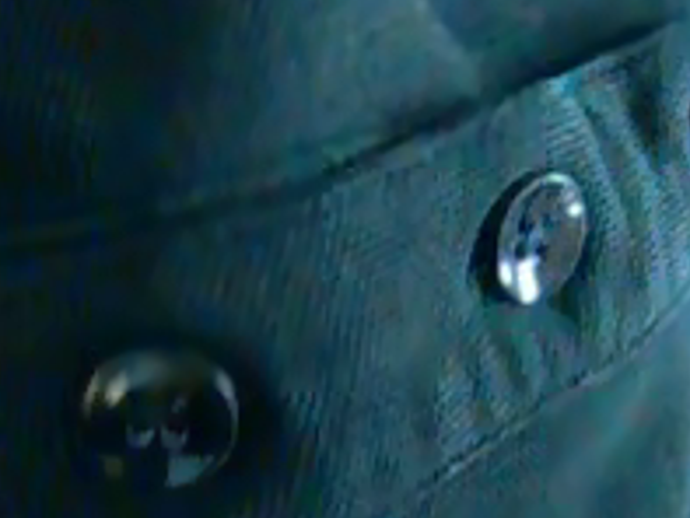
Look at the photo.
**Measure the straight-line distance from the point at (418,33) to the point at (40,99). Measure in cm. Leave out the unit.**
3

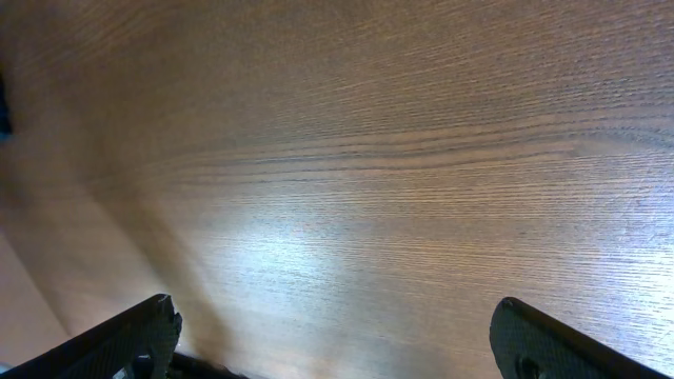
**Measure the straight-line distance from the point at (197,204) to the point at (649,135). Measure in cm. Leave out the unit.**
40

